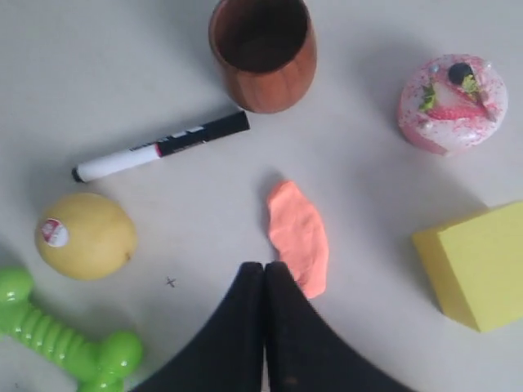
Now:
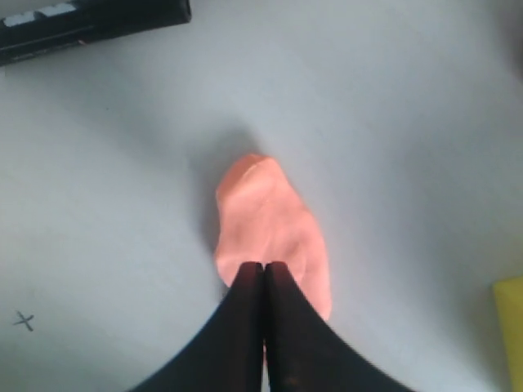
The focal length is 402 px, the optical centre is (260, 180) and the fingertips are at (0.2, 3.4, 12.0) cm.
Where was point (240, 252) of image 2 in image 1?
[281, 228]
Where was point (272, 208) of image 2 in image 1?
[294, 203]
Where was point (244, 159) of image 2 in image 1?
[278, 183]
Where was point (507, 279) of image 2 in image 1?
[419, 232]
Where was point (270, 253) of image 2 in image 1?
[295, 225]
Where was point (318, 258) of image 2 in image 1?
[319, 225]
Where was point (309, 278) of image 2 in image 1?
[315, 235]
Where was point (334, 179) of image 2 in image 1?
[322, 188]
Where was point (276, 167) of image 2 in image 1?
[293, 184]
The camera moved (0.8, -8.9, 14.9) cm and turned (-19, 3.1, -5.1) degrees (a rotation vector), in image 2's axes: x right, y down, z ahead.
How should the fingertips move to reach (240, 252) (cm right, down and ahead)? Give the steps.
Same point in image 1: (281, 228)
Lens distortion: small
Without the rotation = (281, 228) rotated by (19, -3.1, 5.1) degrees = (261, 94)
Disparity in y = 94 - 252 = -158 px
Pixels from centre = 94 - 180 = -86 px
Depth = (focal length * move down - pixels from centre * move ahead) / disparity = (402 * (-8.9) - (-86) * 14.9) / (-158) = (-3577.8 - (-1281.4)) / (-158) = -2296.4 / (-158) = 14.5 cm
Right of the camera = (x - centre x) * depth / focal length = (240 - 260) * 14.5 / 402 = -0.7 cm
Down from the camera = (y - centre y) * depth / focal length = (252 - 180) * 14.5 / 402 = 2.6 cm
Offset = (right, down, depth) - fingertips = (-0.7, 2.6, 14.5) - (0.2, 3.4, 12.0) = (-0.9, -0.8, 2.5) cm
If I closed now, would that point be between the fingertips? no
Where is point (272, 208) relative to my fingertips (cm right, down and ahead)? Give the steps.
Same point in image 1: (294, 203)
Lens distortion: small
Without the rotation = (294, 203) rotated by (19, -3.1, 5.1) degrees = (277, 69)
Disparity in y = 69 - 208 = -139 px
Pixels from centre = 69 - 180 = -111 px
Depth = (focal length * move down - pixels from centre * move ahead) / disparity = (402 * (-8.9) - (-111) * 14.9) / (-139) = (-3577.8 - (-1653.9)) / (-139) = -1923.9 / (-139) = 13.8 cm
Right of the camera = (x - centre x) * depth / focal length = (272 - 260) * 13.8 / 402 = 0.4 cm
Down from the camera = (y - centre y) * depth / focal length = (208 - 180) * 13.8 / 402 = 1.0 cm
Offset = (right, down, depth) - fingertips = (0.4, 1.0, 13.8) - (0.2, 3.4, 12.0) = (0.2, -2.4, 1.8) cm
If I closed now, would that point be between the fingertips? no
